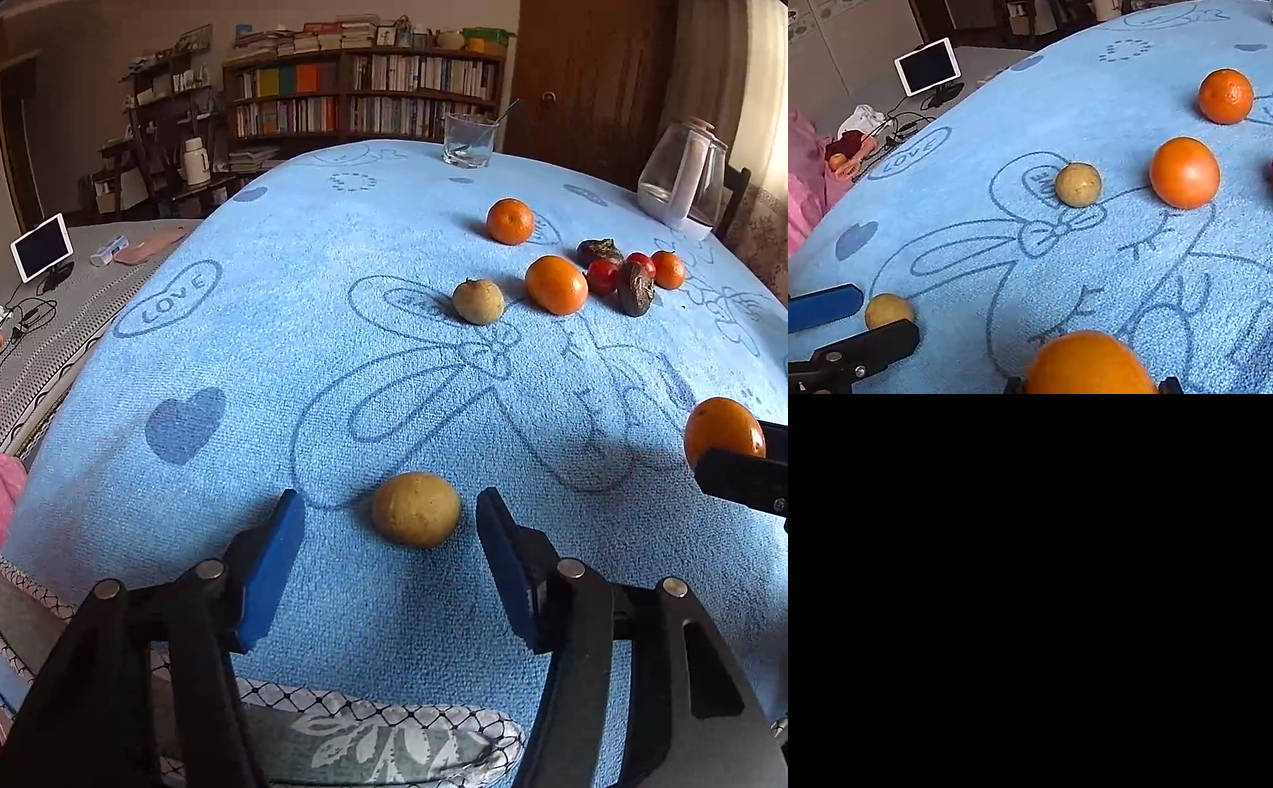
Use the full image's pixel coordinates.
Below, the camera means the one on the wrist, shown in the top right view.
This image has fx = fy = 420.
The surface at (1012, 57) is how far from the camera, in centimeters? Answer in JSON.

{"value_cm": 186.6}

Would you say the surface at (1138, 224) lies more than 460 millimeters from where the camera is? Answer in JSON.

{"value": false}

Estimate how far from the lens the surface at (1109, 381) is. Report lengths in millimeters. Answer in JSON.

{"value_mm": 93}

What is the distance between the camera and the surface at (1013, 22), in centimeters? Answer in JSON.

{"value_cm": 366.1}

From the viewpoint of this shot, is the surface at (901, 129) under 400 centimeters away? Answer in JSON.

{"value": true}

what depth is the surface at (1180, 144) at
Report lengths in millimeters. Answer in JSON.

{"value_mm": 204}

